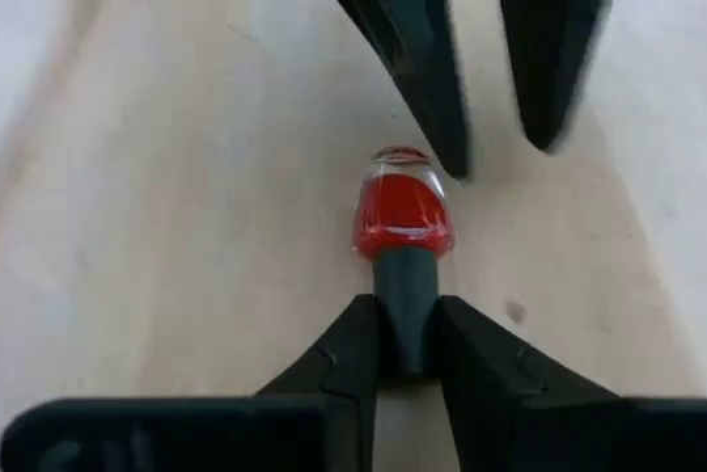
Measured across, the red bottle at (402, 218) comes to 2 cm.
